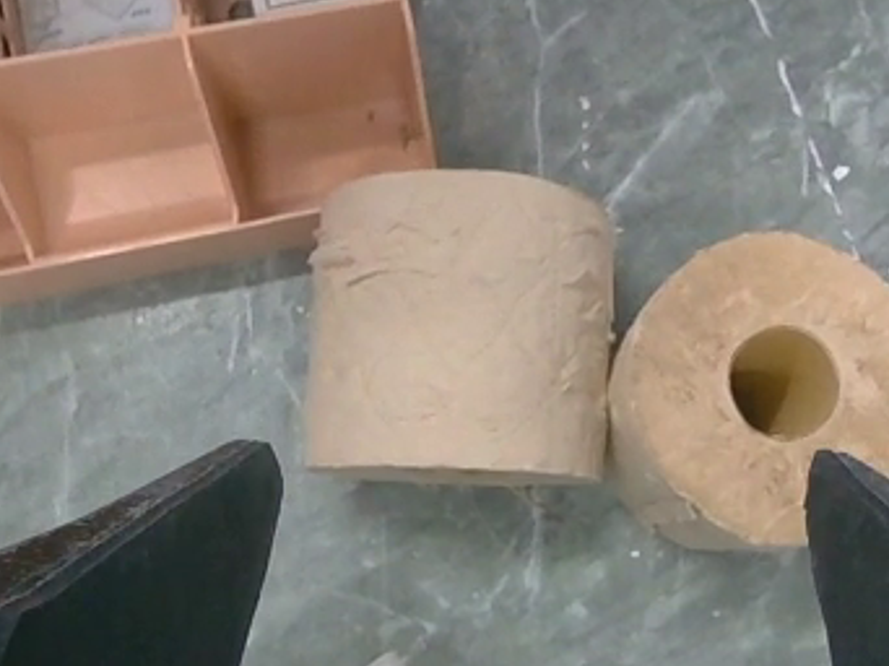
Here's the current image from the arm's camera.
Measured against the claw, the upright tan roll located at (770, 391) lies right.
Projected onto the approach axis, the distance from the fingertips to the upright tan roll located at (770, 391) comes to 16.5 centimetres.
